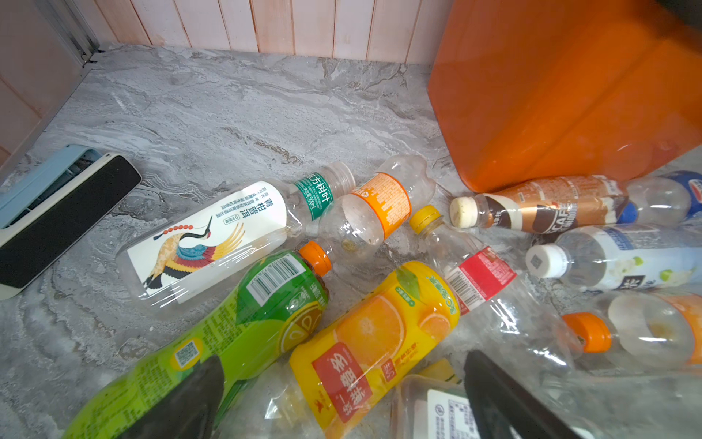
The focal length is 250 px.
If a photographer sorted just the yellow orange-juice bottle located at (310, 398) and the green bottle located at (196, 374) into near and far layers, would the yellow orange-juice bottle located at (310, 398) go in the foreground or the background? The background.
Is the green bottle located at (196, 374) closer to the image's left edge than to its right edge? Yes.
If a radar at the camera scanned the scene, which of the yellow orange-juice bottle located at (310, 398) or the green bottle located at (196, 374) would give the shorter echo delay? The green bottle.
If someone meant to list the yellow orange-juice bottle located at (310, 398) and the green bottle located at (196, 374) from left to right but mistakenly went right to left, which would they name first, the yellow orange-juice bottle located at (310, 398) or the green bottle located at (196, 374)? The yellow orange-juice bottle.
